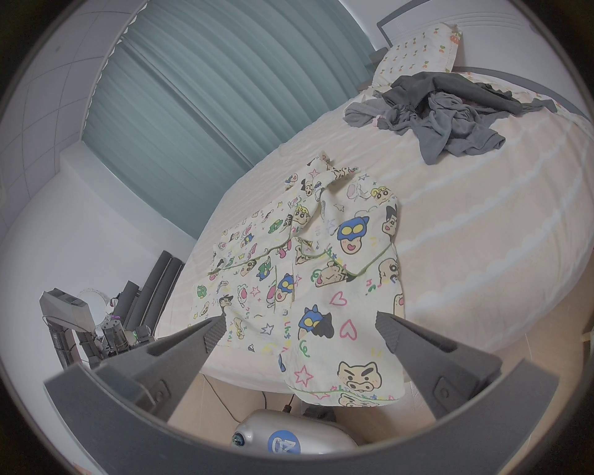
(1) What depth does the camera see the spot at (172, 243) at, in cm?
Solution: 205.9 centimetres.
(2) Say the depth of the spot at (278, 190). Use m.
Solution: 0.561 metres.
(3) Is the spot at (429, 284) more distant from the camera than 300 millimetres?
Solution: No.
